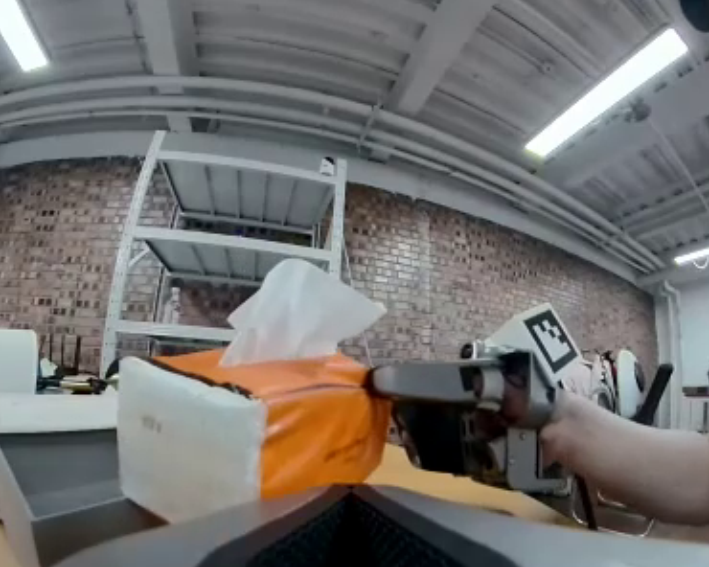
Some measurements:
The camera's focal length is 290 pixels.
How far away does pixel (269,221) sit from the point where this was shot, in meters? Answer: 1.959 m
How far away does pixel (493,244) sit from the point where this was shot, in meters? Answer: 2.664 m
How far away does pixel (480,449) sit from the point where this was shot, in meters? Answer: 0.204 m
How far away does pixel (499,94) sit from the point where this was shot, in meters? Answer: 2.105 m
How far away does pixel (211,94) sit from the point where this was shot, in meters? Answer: 1.865 m
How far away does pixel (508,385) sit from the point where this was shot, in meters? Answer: 0.205 m
